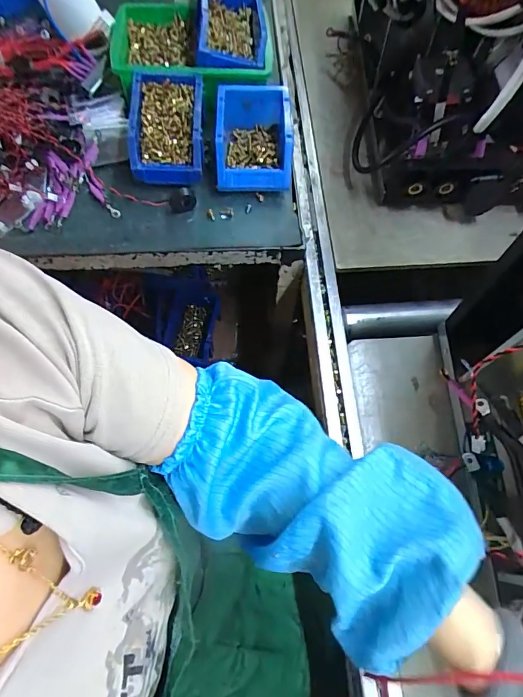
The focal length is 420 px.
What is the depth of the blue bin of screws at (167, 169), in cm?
62.7
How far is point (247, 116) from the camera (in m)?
0.594
